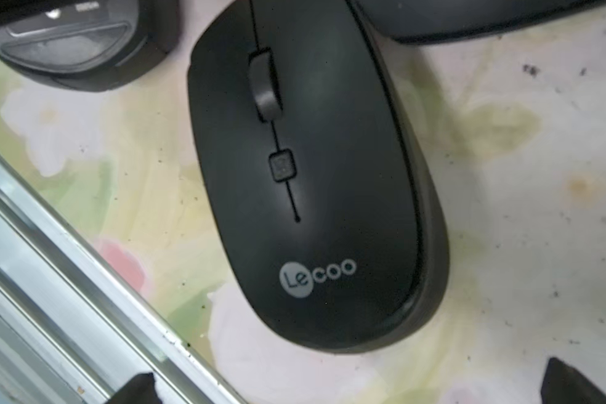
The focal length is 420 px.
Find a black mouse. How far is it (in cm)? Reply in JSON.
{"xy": [315, 171], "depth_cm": 9.9}
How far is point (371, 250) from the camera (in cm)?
9.8
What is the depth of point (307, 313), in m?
0.105
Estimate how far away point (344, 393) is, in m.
0.146
